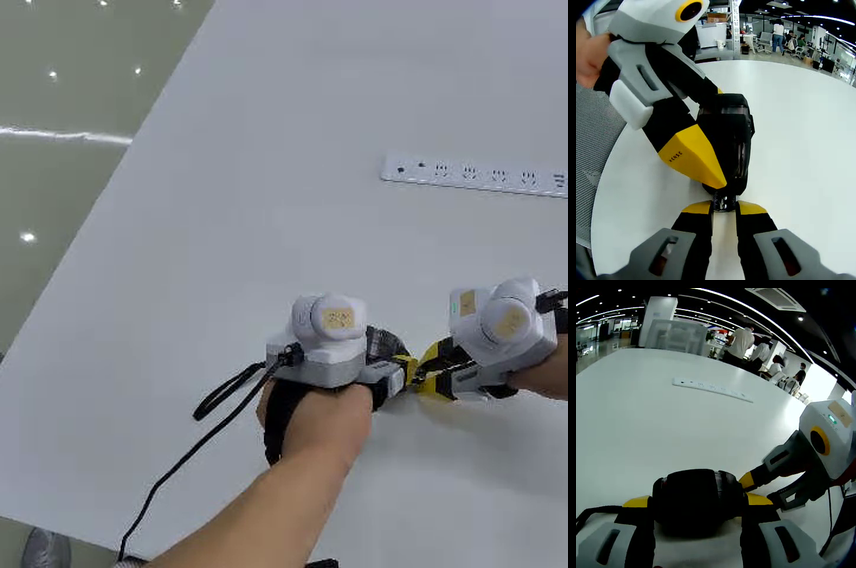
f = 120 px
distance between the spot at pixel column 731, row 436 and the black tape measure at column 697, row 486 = 16.6cm.
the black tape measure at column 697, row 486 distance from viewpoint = 7.6cm.
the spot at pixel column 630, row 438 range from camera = 15.5cm.
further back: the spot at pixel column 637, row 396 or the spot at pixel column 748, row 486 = The spot at pixel column 637, row 396.
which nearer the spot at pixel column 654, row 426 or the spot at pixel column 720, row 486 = The spot at pixel column 720, row 486.
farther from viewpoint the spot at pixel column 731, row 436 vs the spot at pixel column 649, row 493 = The spot at pixel column 731, row 436.
